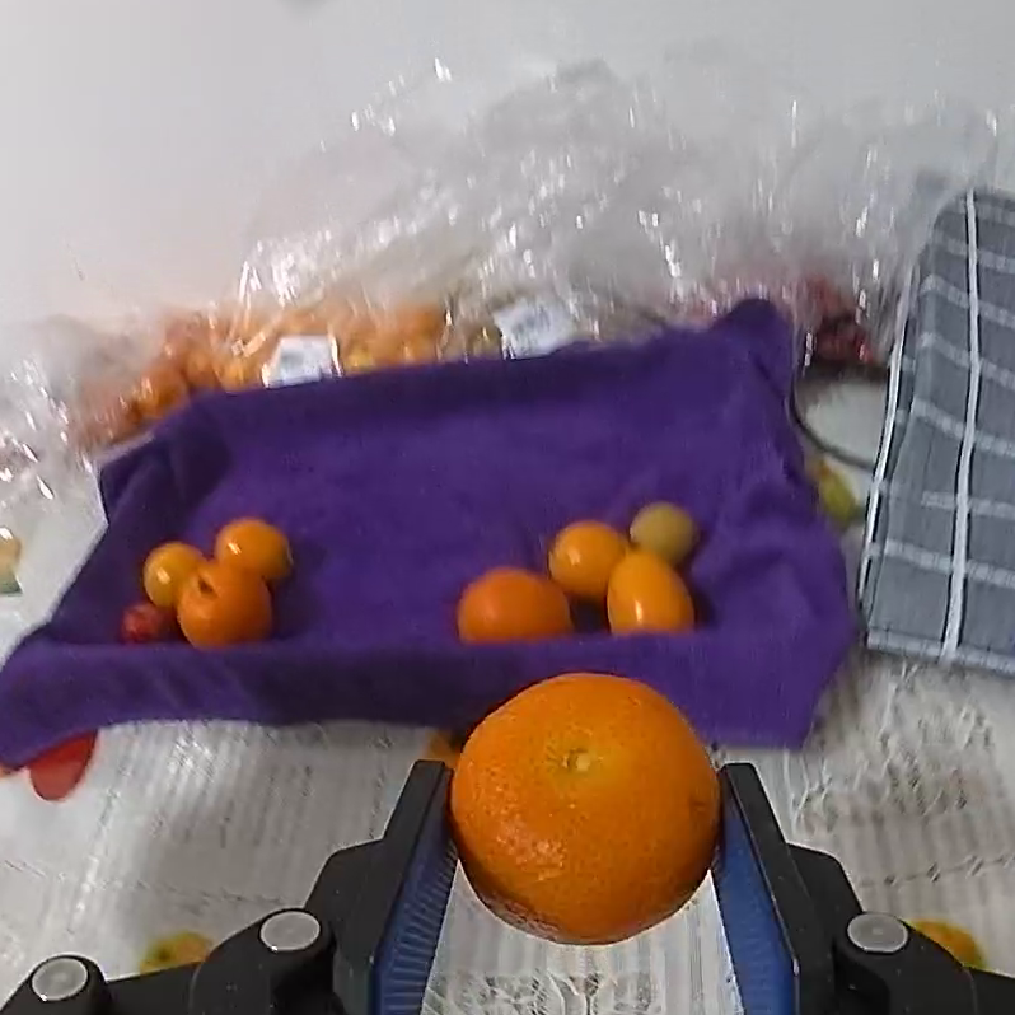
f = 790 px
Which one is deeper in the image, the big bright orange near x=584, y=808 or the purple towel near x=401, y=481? the purple towel
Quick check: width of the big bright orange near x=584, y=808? 3.8 cm
